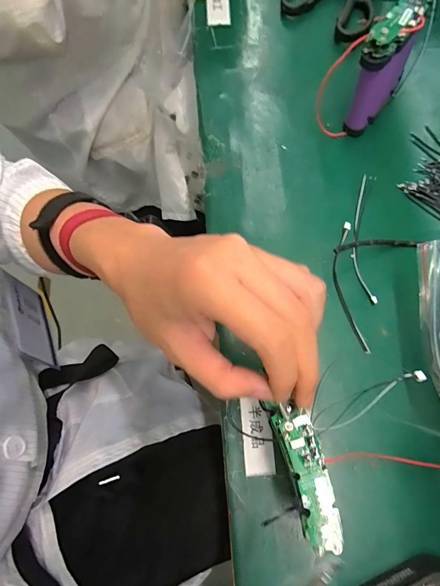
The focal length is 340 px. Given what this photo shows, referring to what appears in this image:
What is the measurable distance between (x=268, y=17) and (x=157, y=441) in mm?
544

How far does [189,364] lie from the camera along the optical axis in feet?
0.61

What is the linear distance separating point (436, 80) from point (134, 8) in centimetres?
49.0

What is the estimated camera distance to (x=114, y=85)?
26.30 inches

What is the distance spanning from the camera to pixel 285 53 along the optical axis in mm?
471

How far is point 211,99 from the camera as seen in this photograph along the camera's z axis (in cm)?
44.2

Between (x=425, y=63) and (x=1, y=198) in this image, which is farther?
(x=425, y=63)

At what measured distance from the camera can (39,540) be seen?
1.073 ft

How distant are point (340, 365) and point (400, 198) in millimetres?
193

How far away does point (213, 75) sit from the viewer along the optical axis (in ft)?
1.50

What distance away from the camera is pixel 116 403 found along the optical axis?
43.2cm

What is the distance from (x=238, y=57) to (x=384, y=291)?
331 mm

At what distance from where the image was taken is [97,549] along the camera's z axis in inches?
12.69

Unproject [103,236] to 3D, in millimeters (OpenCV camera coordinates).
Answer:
(-76, -32, 253)

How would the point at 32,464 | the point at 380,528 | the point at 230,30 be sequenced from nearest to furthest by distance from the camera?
the point at 380,528
the point at 32,464
the point at 230,30

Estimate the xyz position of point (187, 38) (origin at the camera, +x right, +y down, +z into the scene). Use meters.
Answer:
(-0.032, -0.290, 0.487)

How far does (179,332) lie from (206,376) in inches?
1.12

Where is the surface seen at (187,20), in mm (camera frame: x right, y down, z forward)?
(-32, -313, 495)

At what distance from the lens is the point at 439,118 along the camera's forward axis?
400 millimetres

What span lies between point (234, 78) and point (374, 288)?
0.30 m

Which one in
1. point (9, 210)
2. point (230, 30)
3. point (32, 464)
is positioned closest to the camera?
point (32, 464)

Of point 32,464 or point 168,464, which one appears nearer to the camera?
point 32,464
